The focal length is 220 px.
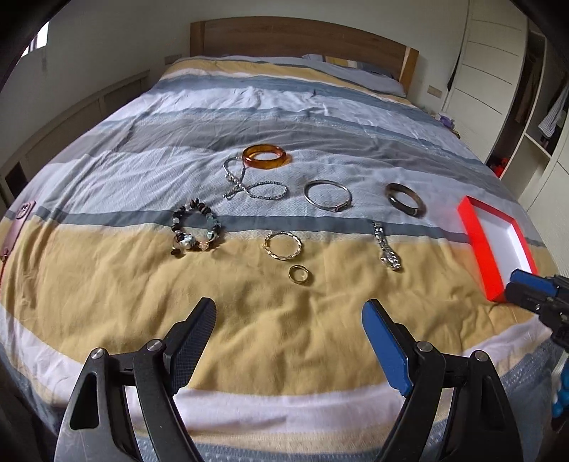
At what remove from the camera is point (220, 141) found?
0.38 m

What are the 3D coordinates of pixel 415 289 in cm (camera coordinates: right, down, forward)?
(14.4, 5.4, 21.5)

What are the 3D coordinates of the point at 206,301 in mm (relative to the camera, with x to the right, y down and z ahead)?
(-43, 31, 105)

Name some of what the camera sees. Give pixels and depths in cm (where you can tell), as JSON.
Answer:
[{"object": "gold ring", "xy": [298, 274]}, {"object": "beaded bracelet", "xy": [197, 227]}, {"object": "silver watch", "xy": [385, 246], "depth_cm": 25.3}, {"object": "twisted gold bracelet", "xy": [282, 245]}, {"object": "silver bangle", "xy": [327, 195]}, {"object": "wooden headboard", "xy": [302, 39]}]

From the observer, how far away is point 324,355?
0.16 m

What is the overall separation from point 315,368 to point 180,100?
0.85 meters

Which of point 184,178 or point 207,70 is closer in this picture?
point 184,178

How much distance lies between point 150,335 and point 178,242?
0.345ft

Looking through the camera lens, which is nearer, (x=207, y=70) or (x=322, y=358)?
(x=322, y=358)

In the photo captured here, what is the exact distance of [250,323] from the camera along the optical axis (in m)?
0.17

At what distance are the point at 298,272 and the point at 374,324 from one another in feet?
0.42

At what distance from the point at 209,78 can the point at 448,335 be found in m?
1.34

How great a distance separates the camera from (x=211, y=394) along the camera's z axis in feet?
0.45

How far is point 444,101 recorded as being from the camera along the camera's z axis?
1.41 meters

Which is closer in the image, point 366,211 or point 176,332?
point 176,332

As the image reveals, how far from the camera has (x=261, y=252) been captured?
9.03 inches

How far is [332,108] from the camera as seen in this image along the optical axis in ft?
2.07

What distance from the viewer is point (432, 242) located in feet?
0.88
